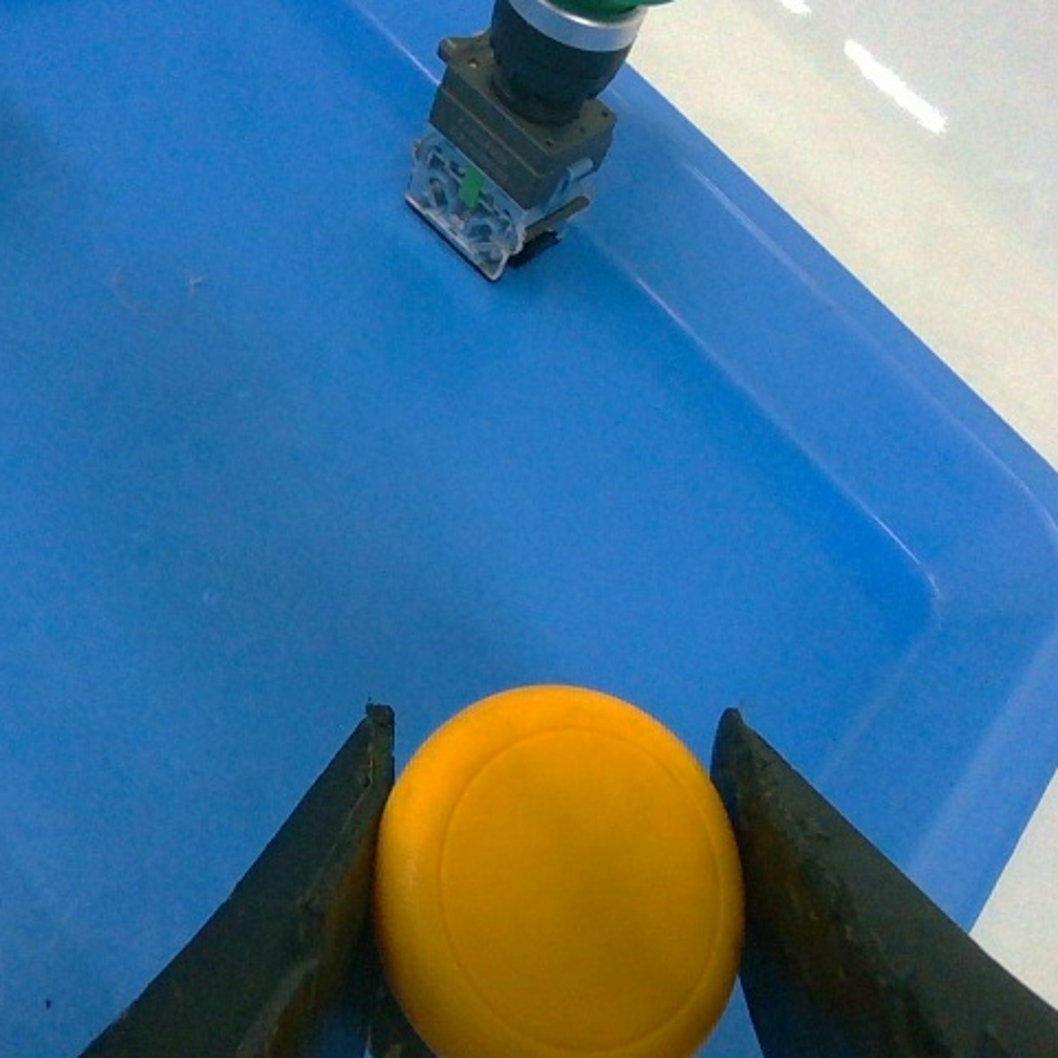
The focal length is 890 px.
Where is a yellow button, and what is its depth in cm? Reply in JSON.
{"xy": [560, 904], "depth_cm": 7.9}
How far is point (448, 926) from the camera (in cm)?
7.7
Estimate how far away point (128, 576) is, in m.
0.16
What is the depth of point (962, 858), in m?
0.15
